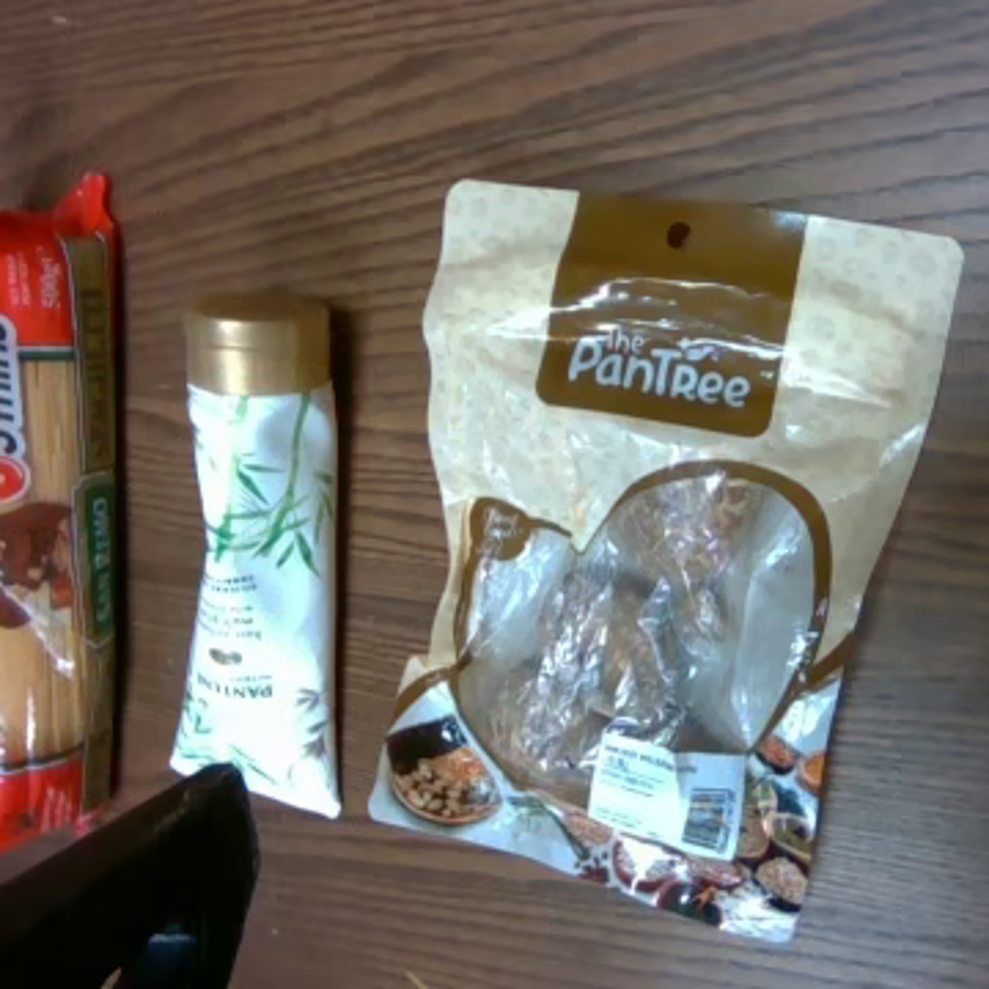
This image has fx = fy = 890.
> Relative to the gripper's fingertips, which is closer, the brown PanTree pouch or the red spaghetti packet?
The brown PanTree pouch
> Please say which is farther from the gripper's fingertips: the small white label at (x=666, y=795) or the gold cap at (x=256, y=331).
The gold cap
